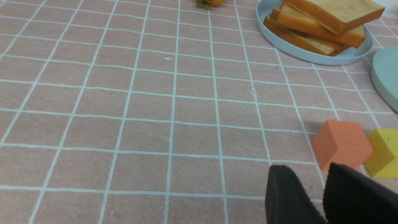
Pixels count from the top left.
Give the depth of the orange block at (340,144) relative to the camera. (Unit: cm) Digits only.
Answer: 23.5
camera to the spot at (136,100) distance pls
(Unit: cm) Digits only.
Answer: 27.9
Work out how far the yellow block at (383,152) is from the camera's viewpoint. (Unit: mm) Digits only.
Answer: 248
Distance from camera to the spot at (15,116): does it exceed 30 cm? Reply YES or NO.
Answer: NO
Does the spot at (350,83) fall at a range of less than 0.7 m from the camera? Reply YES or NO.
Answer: YES
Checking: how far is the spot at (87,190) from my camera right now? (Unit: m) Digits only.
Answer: 0.205
